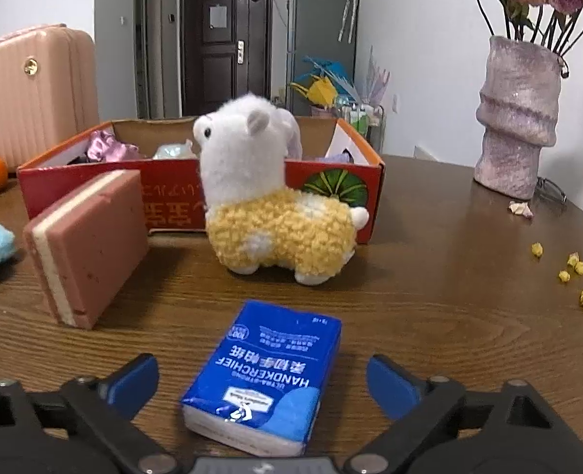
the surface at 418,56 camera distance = 55.6 in
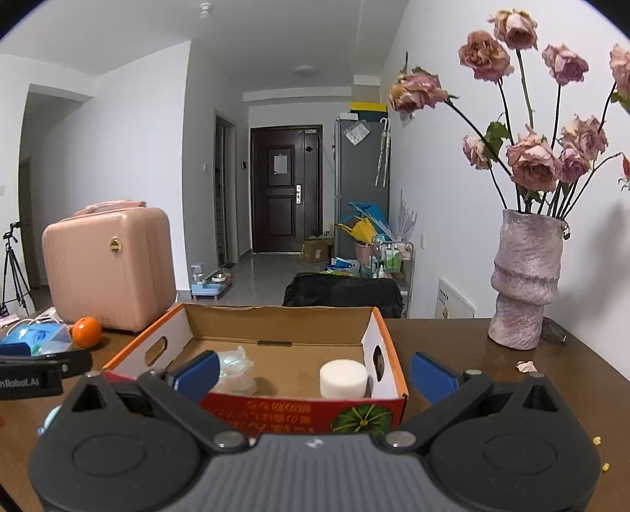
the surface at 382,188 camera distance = 112.9 in
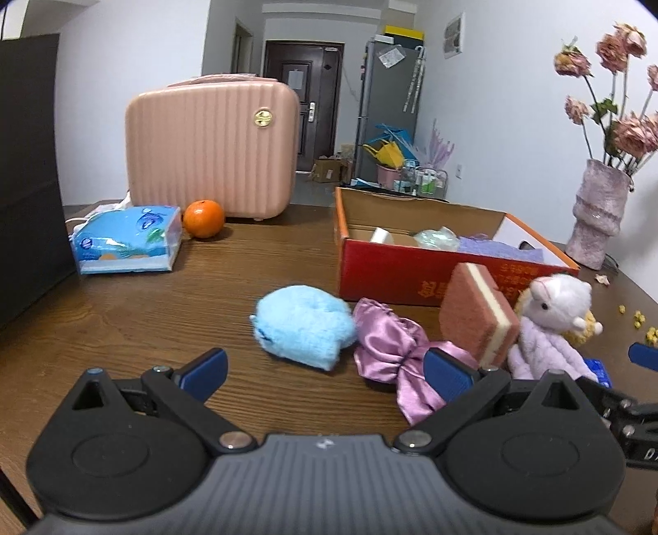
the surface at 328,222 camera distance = 21.6 in
